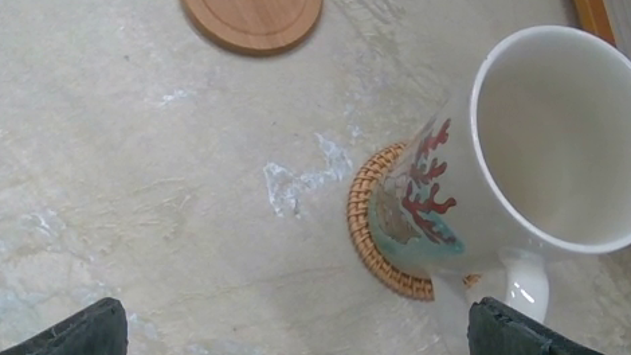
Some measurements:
Input: in this photo, which way does the cream mug near (528, 183) have to slide to end up at the woven coaster near (412, 287): right or left? Format: JSON
Output: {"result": "left"}
Input: The woven coaster near (412, 287) won't move. To reach it, does the cream mug near (528, 183) go up or down in the image? Format: JSON
Output: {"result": "down"}
